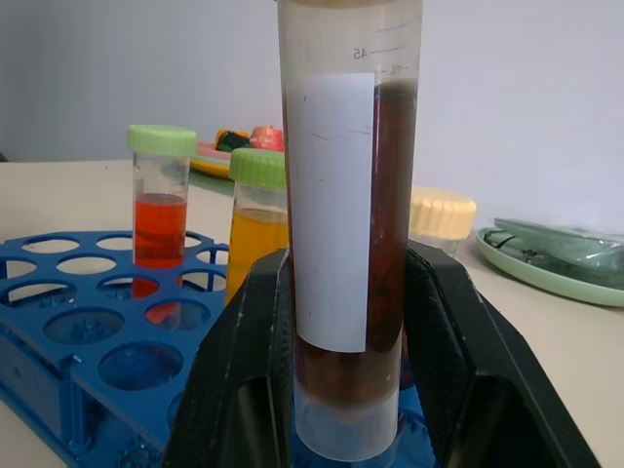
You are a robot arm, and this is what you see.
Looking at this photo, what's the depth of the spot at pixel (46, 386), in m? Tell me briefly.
Close to 0.139 m.

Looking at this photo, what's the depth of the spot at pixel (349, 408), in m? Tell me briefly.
Close to 0.090 m.

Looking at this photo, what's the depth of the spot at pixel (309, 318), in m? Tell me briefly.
Close to 0.084 m.

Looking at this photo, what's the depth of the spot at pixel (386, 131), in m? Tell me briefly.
Close to 0.073 m.

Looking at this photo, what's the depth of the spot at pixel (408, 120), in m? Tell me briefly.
Close to 0.076 m.

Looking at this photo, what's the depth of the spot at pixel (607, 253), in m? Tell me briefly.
Close to 0.397 m.

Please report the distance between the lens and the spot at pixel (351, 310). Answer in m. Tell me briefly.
Roughly 0.080 m from the viewpoint.

